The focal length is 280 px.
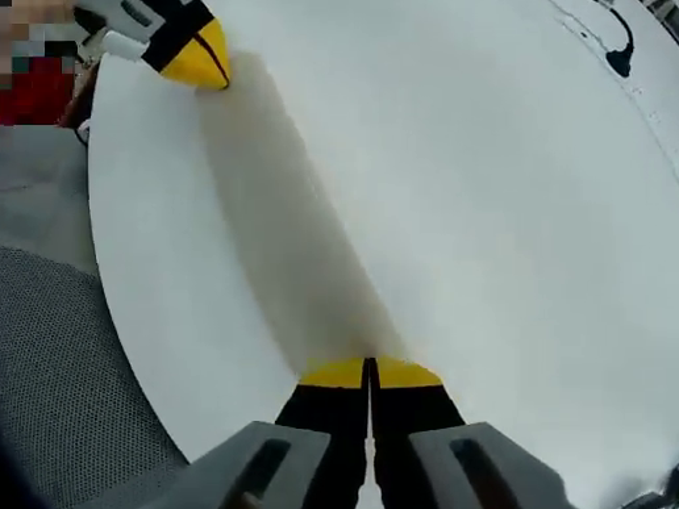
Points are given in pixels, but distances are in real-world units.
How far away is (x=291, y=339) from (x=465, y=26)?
0.946 feet

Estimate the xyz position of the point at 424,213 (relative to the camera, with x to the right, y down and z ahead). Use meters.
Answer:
(0.050, -0.024, 0.159)

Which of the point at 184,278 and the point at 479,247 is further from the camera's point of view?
the point at 184,278

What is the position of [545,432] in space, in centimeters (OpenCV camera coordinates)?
(14.6, 13.7, 13.1)

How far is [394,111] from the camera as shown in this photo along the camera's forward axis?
0.167 meters

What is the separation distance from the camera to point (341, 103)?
0.173 meters

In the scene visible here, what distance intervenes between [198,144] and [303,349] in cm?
17.1

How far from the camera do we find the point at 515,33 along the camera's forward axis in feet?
0.520

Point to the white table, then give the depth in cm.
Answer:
[455,165], 15.8 cm

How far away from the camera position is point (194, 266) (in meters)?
0.178

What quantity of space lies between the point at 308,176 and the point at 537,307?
170mm

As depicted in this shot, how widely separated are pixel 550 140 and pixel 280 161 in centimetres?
19.7

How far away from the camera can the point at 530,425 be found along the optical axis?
0.440 feet

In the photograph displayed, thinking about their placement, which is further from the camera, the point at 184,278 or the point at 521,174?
the point at 184,278

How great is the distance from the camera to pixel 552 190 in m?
0.146

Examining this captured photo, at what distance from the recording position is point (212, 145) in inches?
7.29

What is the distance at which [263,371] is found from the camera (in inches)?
6.46

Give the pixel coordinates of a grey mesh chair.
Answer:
(46,361)
